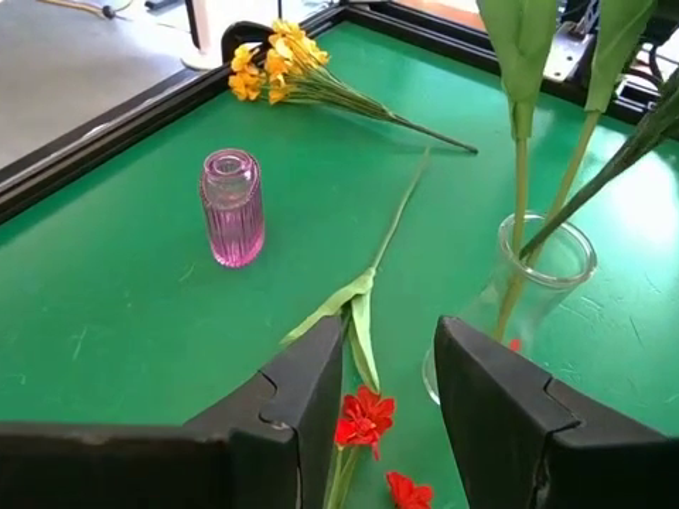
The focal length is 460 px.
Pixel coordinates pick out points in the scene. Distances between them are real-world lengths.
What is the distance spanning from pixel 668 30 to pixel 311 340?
1.873 ft

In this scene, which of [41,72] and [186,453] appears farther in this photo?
[41,72]

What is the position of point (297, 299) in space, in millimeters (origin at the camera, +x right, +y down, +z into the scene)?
(-33, 35, 365)

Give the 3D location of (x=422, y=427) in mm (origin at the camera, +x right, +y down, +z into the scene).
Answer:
(55, 116, 305)

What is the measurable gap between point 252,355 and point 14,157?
1950 mm

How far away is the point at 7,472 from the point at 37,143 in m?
2.234

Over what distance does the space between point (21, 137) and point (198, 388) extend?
2.053 m

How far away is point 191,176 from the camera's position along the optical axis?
45.0 cm

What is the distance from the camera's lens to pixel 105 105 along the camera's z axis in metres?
2.062

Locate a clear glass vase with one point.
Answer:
[542,276]

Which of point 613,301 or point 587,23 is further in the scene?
point 587,23

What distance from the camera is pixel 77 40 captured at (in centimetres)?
241.9

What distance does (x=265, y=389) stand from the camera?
0.071 metres

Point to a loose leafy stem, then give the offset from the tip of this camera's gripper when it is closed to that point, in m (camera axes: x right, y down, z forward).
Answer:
(371, 269), offset (0.018, -0.008, 0.277)

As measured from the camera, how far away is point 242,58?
529 mm

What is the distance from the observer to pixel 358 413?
0.289 m

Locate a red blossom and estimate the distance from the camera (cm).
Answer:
[364, 422], 27.8 cm

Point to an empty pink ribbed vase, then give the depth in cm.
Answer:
[231,212], 33.8 cm

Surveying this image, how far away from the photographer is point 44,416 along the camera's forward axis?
29.1cm

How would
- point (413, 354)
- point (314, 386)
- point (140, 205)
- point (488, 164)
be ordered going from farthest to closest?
point (488, 164) > point (140, 205) > point (413, 354) > point (314, 386)

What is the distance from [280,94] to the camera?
1.724 feet
